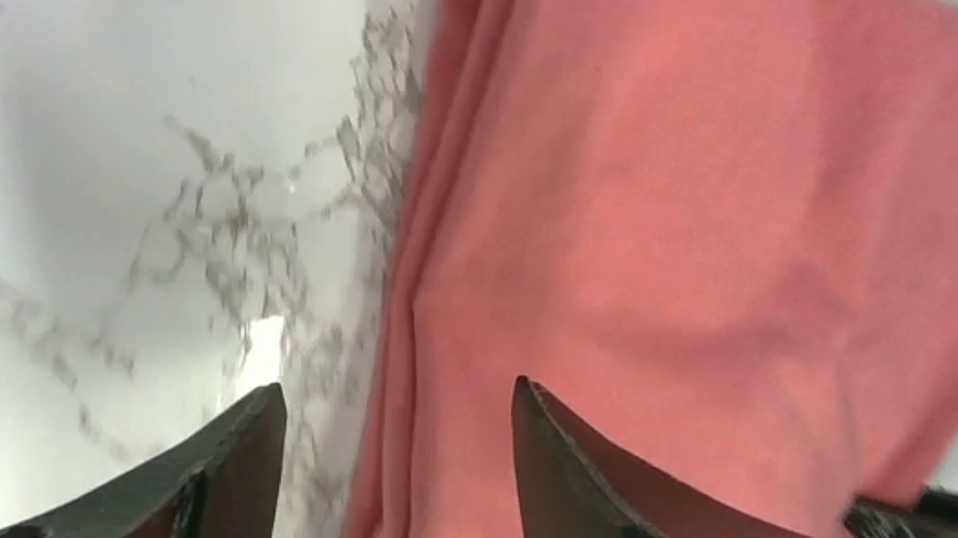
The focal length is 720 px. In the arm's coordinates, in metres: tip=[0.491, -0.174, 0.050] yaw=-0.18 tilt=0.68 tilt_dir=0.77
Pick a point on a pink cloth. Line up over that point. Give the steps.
Pink cloth: at (690, 210)
Going straight down, the gripper lands at: (339, 348)
Gap right in the image ≈ 0.093 m
Gap up in the image ≈ 0.029 m
Image right, in the arm's axes = (cos(yaw), sin(yaw)) = (cos(-0.18), sin(-0.18)) = (0.984, -0.179)
Image up, in the arm's axes = (-sin(yaw), cos(yaw)) = (0.179, 0.984)
Move = gap right × image right + gap up × image up = 0.093 × (0.984, -0.179) + 0.029 × (0.179, 0.984) = (0.097, 0.012) m
Goal = tip + move = (0.491, -0.174) + (0.097, 0.012) = (0.588, -0.162) m
Distance to move = √(0.097² + 0.012²) = 0.098 m
Lined up before the move (within 0.02 m)? 0.098 ≥ 0.02, so no
